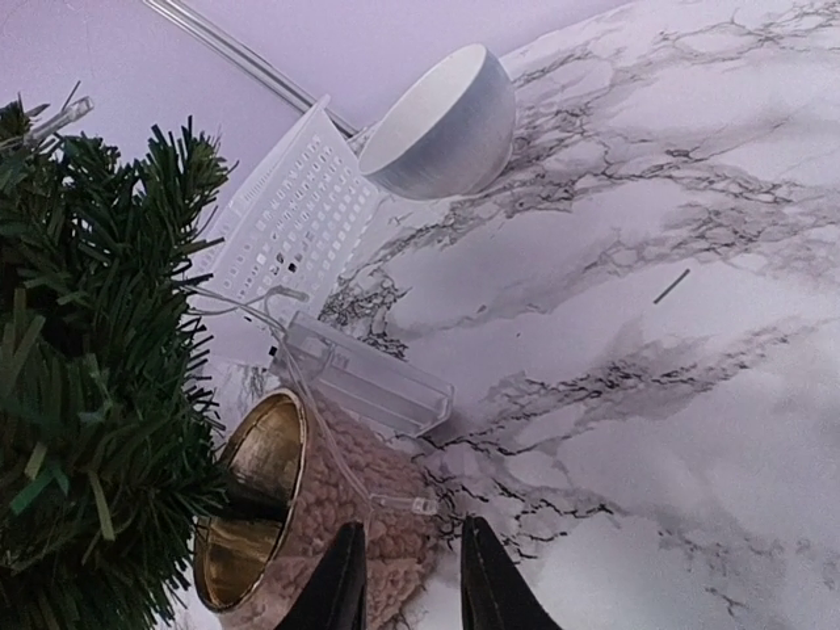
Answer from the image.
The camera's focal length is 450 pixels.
Input: How far to the side of the end effector does the white perforated basket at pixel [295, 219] lie?
Output: left: 0.093 m
Input: How far must the end effector move forward until its tips are level with the white perforated basket?
Output: roughly 0.300 m
